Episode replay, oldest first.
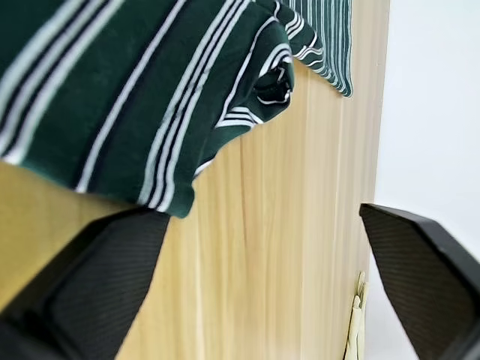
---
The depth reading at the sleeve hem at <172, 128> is 88 mm.
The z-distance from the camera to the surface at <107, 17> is 66 mm.
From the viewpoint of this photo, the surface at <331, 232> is 341 mm away.
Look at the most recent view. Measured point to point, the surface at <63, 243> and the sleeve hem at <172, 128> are 52 mm apart.
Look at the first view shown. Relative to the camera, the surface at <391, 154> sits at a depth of 617 mm.
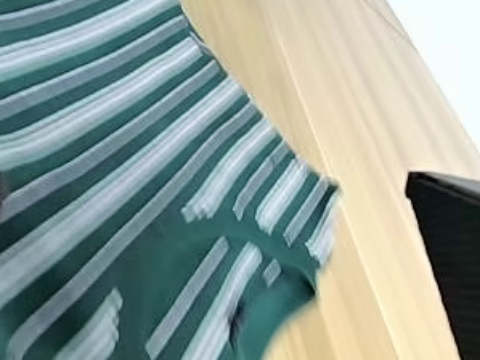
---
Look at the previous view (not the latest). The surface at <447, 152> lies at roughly 551 mm from the camera.
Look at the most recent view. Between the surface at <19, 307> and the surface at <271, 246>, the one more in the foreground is the surface at <19, 307>.
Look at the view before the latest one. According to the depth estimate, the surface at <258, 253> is 174 mm from the camera.
